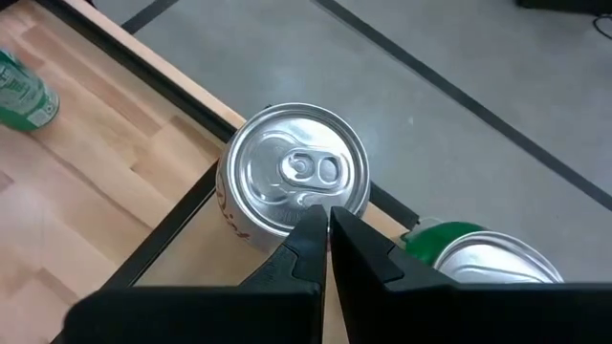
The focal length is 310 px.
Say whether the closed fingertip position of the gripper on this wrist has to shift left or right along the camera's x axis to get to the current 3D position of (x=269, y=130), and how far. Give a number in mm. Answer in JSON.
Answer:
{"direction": "left", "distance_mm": 25}

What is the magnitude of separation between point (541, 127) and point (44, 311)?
1901 millimetres

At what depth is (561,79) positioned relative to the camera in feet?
5.335

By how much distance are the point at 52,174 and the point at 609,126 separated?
221.5 centimetres

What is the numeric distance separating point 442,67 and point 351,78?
1.605 ft

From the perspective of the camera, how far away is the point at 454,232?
126 mm

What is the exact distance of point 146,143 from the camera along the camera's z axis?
0.380 meters

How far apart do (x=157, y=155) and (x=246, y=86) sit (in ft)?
3.432

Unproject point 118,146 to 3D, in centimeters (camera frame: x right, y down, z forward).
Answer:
(-22.6, -2.7, 37.4)

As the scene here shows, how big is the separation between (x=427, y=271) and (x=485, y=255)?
2.71 inches

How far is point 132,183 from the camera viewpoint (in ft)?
1.193

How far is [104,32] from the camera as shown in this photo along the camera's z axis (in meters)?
0.405

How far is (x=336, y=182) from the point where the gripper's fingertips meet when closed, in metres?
0.019

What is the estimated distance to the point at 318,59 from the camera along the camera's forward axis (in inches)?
57.37

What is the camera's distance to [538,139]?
4.889 feet

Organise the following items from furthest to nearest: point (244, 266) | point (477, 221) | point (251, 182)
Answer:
point (477, 221), point (244, 266), point (251, 182)

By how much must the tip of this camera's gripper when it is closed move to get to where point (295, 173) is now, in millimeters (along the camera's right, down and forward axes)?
(-14, -17, 14)

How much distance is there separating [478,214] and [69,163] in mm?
1423

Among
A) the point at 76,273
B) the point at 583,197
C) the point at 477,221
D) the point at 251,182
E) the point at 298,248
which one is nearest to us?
the point at 298,248

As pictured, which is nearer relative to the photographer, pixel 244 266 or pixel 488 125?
pixel 244 266

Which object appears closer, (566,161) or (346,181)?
(346,181)

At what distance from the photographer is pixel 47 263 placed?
0.326 meters

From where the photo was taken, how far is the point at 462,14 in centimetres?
167.8

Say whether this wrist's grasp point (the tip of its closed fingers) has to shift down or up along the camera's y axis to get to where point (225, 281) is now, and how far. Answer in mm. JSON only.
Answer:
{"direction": "down", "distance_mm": 59}

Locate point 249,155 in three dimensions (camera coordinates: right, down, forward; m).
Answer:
(-0.022, -0.005, 0.126)

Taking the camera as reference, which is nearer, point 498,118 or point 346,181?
point 346,181

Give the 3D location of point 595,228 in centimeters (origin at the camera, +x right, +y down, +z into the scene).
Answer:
(130.0, 27.0, 137.6)
